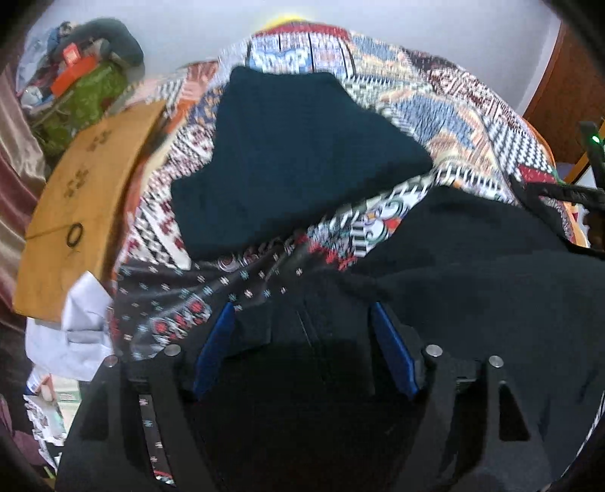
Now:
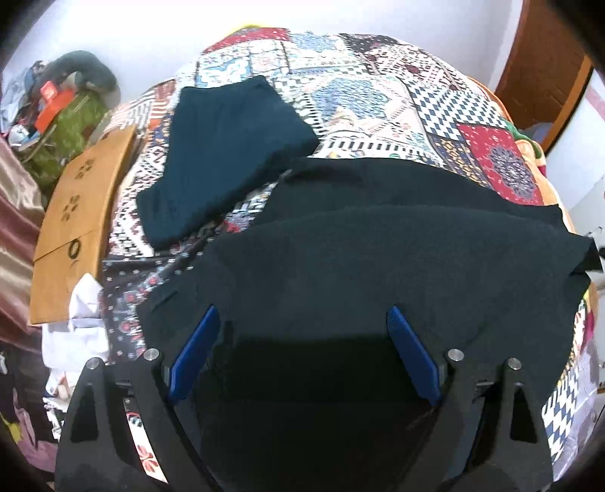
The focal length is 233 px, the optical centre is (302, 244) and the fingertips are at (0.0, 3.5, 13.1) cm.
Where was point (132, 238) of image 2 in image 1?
[161, 239]
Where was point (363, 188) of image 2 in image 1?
[499, 229]
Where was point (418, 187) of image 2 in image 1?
[533, 233]
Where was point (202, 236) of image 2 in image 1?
[266, 252]
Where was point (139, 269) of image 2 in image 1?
[169, 283]
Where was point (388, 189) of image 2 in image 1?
[518, 236]
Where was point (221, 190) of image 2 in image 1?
[309, 198]
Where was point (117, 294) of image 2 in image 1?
[138, 318]
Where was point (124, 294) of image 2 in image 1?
[151, 321]
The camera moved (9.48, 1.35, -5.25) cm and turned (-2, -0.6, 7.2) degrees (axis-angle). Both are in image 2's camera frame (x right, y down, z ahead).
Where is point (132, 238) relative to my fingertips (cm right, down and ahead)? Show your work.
Match in image 1: (161, 239)
Lens distortion: too large to triangulate
Depth by eye ≈ 25.2 cm
Right of the camera ≈ -22.9 cm
Down from the camera ≈ -0.7 cm
From the fingertips = (right, down, depth) − fingertips = (-22.9, -0.7, 25.2) − (0.0, 3.5, 13.1) = (-22.9, -4.2, 12.1) cm
Between the fingers? no
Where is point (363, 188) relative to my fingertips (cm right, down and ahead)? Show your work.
Match in image 1: (499, 229)
Lens distortion: too large to triangulate
Depth by eye ≈ 16.7 cm
Right of the camera ≈ 4.6 cm
Down from the camera ≈ -4.2 cm
From the fingertips = (right, down, depth) − fingertips = (4.6, -4.2, 16.7) − (0.0, 3.5, 13.1) = (4.6, -7.7, 3.6) cm
Between the fingers? no
